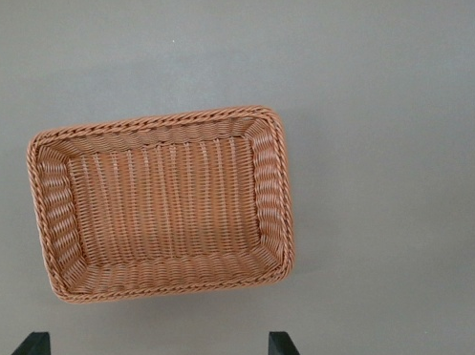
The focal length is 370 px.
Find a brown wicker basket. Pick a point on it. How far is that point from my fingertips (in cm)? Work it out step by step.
Where the fingertips would meet: at (160, 340), depth ≈ 16.4 cm
Brown wicker basket: at (160, 205), depth ≈ 55.7 cm
Forward = object depth - fingertip depth = 55.7 - 16.4 = 39.3 cm
Right of the fingertips ≈ -2.5 cm
Down from the fingertips ≈ -5.5 cm
Straight-line distance = √(forward² + right² + down²) = √(39.3² + (-2.5)² + (-5.5)²) = 39.8 cm
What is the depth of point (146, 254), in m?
0.568
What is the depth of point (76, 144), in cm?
51.4
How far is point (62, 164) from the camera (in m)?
0.541
